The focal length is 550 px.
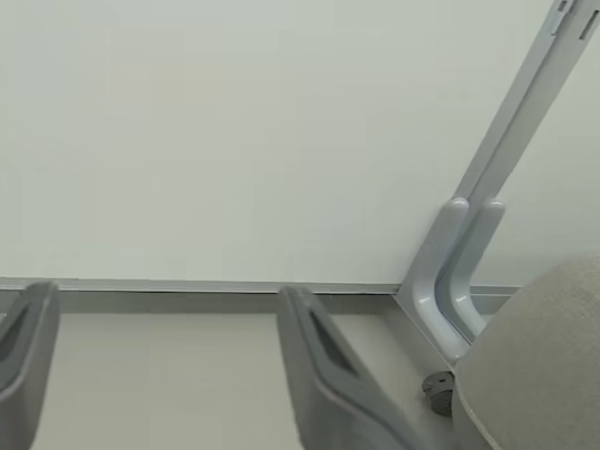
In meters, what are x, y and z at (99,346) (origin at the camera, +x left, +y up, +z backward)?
(0.264, -0.163, -0.697)

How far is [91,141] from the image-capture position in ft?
1.941

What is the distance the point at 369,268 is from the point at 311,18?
1.288 feet

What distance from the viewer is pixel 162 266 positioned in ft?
2.378

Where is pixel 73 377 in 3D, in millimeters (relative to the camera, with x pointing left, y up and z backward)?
(278, -192, -640)

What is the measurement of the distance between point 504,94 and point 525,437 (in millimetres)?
423

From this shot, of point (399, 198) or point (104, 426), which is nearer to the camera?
point (104, 426)

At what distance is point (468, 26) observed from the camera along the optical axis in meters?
0.714

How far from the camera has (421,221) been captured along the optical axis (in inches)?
33.97

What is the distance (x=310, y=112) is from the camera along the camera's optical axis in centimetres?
69.0

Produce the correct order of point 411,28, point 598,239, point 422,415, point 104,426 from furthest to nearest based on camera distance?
point 598,239
point 422,415
point 411,28
point 104,426

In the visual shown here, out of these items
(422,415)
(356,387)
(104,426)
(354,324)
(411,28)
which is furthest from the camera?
(354,324)

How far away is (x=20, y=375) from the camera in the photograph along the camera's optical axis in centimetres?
7.2

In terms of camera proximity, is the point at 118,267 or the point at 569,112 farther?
the point at 569,112

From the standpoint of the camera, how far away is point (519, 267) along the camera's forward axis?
101.5cm

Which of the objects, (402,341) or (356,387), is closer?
(356,387)

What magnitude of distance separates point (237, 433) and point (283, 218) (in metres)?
0.288

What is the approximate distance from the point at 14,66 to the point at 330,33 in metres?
0.341

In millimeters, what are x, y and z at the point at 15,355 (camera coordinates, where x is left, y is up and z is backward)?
(42, -20, -75)

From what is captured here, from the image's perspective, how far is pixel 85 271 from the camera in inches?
26.77

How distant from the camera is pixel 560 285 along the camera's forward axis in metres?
0.618

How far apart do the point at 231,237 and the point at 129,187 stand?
164mm

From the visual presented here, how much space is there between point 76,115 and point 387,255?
19.95 inches
